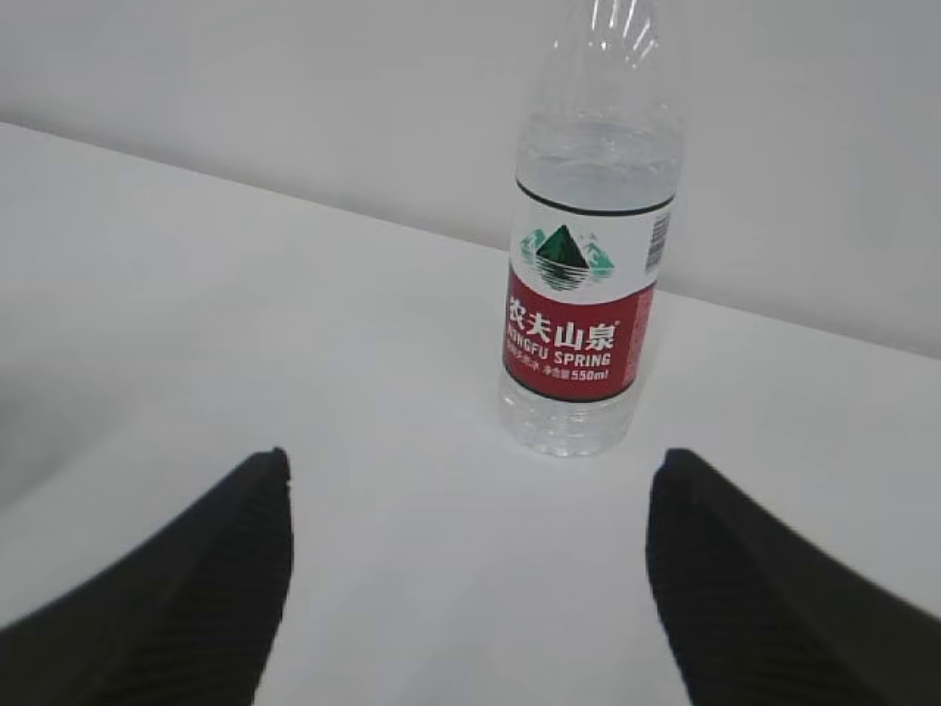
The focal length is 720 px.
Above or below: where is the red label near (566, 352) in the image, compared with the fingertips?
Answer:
Above
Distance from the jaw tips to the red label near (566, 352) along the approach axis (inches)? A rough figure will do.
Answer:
~7 inches
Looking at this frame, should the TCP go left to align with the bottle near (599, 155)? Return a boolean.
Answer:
False
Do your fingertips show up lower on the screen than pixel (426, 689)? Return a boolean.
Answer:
False
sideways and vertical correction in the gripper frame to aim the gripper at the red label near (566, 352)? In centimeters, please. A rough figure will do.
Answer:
Right 4 centimeters; down 6 centimeters
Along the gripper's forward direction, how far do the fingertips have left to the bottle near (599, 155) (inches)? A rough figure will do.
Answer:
~6 inches
